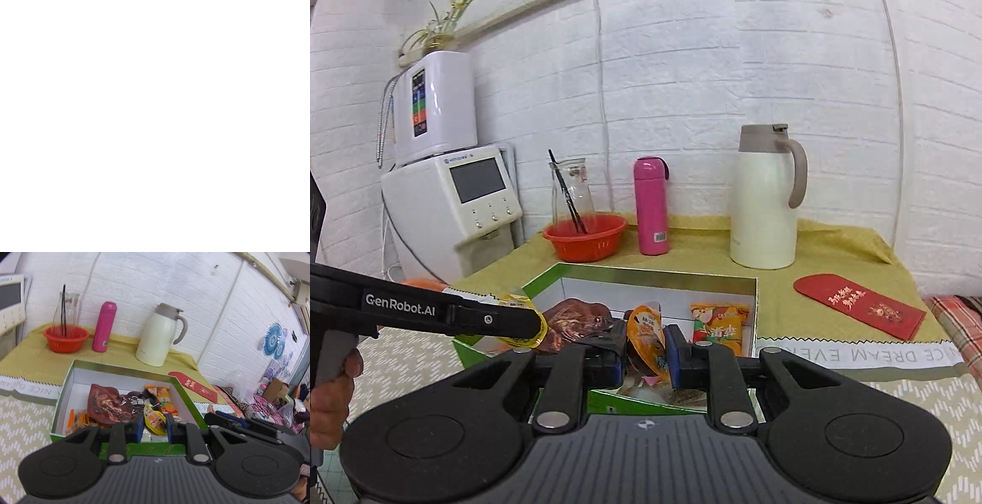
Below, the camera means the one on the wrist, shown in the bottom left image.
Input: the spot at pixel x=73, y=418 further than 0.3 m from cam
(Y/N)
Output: N
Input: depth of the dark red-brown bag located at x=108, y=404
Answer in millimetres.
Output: 249 mm
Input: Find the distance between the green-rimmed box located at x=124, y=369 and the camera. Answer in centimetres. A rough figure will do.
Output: 35 cm
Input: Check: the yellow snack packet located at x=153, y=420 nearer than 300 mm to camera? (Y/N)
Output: Y
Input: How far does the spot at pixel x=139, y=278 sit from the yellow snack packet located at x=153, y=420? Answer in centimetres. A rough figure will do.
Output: 59 cm
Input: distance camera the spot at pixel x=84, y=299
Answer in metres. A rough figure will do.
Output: 0.47 m
